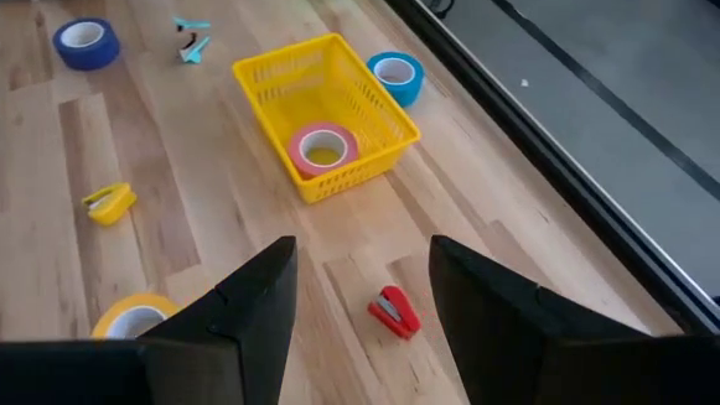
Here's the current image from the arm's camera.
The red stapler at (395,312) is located 20.5cm from the end effector's fingertips.
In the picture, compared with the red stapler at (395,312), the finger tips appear higher.
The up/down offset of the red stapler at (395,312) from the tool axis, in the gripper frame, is 13.7cm down.
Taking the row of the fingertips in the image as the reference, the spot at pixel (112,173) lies above it.
